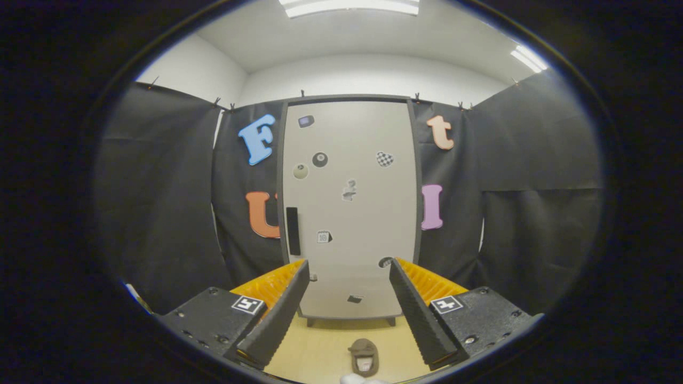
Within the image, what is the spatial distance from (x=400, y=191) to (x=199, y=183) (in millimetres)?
1125

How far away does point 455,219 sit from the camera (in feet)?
3.231

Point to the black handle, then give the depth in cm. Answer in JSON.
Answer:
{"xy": [292, 231], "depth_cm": 44.2}

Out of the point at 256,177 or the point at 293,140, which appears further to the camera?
the point at 256,177

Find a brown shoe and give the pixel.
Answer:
[364, 357]

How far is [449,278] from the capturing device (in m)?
1.009

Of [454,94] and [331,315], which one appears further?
[454,94]

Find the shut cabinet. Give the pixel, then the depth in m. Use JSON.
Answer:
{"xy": [349, 213], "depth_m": 0.451}

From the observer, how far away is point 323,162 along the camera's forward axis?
449 millimetres

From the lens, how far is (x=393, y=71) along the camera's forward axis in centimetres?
106.8

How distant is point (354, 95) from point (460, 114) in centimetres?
107.2

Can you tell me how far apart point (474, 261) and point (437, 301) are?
1.382 m

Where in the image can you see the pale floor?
(320, 346)

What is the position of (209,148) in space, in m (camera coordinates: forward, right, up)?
(0.866, -0.925, 0.396)

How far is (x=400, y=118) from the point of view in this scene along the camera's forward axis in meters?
0.434

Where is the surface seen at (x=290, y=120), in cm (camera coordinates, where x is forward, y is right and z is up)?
(45.0, -16.8, 26.5)

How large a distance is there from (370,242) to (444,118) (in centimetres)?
113.3

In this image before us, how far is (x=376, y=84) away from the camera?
1.058 metres

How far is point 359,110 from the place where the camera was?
44.0 cm

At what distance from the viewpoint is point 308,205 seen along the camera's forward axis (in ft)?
1.490
